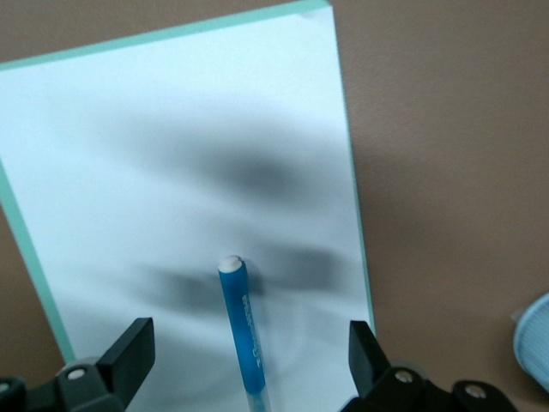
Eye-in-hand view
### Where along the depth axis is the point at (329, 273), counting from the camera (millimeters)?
220 mm.

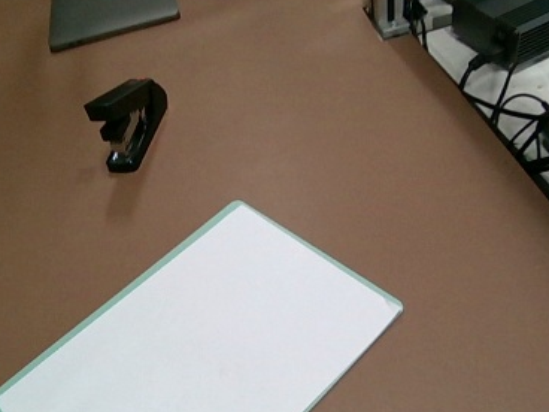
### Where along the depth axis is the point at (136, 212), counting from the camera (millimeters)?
635 mm.

